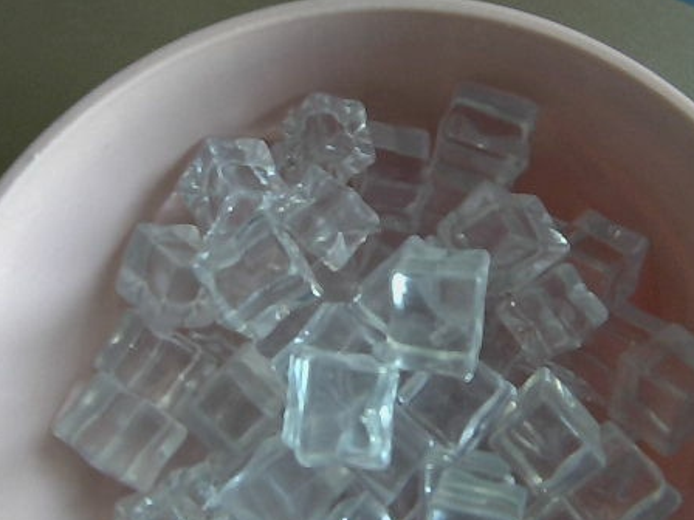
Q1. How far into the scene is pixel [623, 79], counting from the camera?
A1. About 14.9 cm

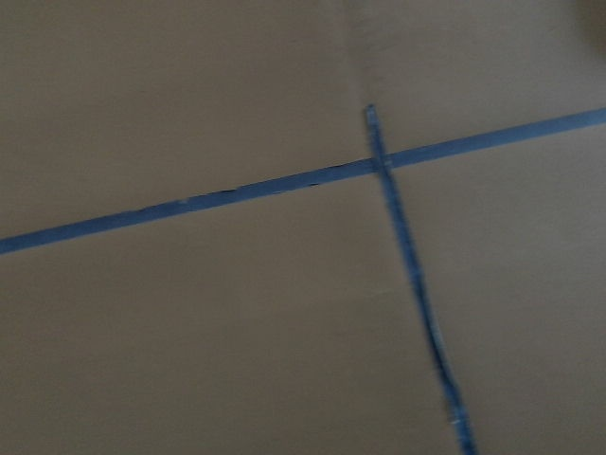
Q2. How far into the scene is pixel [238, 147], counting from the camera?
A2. About 30.3 cm

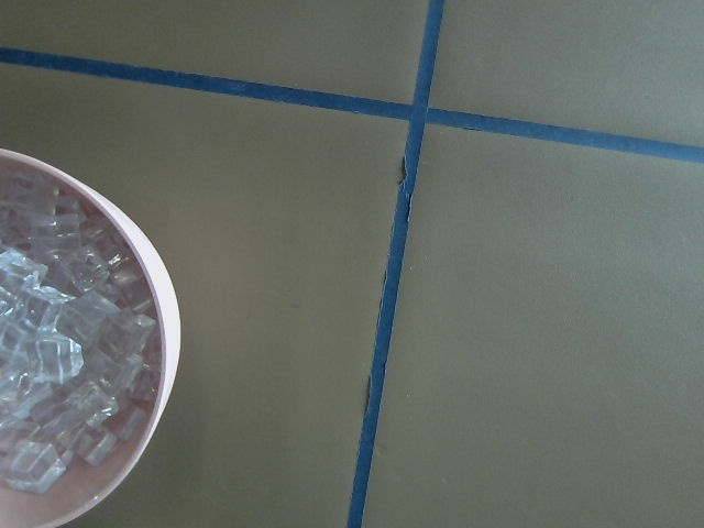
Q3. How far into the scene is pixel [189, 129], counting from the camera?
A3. About 34.1 cm

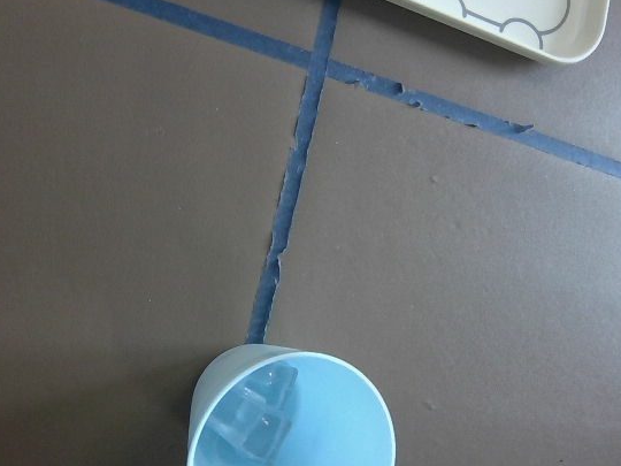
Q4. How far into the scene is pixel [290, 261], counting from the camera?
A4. About 27.4 cm

